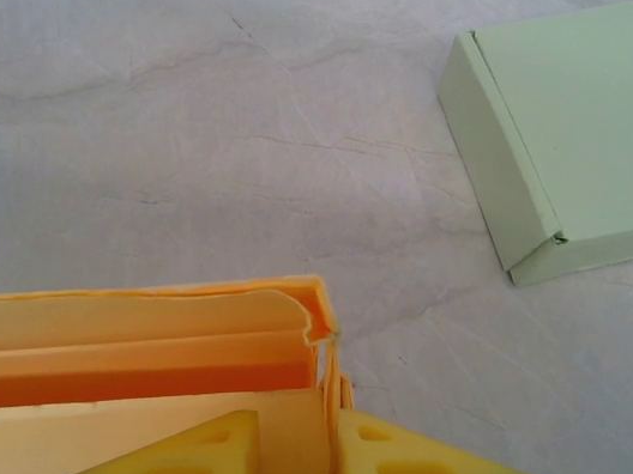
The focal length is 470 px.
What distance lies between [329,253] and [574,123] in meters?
0.11

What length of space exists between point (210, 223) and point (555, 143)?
5.86 inches

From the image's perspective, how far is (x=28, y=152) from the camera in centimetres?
22.9

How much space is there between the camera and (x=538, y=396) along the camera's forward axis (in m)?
0.20

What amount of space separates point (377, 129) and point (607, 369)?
14.8cm

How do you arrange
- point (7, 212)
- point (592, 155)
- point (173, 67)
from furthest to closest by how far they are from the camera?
point (173, 67), point (7, 212), point (592, 155)

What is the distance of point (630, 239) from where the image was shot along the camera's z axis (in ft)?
0.62

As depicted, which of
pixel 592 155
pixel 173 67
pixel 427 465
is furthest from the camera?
pixel 173 67

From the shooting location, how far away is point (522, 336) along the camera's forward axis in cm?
20.5

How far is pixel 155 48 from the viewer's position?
0.837 feet

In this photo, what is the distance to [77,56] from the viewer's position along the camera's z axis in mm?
252

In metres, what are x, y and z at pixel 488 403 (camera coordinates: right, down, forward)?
(0.070, 0.069, 0.194)

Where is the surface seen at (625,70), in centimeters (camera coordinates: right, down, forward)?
(12.8, -6.9, 20.6)

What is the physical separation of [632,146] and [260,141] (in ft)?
0.52

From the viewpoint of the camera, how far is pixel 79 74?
0.25 metres

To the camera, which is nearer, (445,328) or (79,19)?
(445,328)

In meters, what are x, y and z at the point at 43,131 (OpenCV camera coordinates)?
(-0.140, -0.055, 0.234)

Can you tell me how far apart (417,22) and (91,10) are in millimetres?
183

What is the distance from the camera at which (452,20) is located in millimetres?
268

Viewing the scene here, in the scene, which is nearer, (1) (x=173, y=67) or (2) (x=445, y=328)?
(2) (x=445, y=328)

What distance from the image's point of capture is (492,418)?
19.2 centimetres

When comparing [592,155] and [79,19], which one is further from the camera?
[79,19]

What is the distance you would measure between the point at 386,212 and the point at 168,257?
0.10 metres
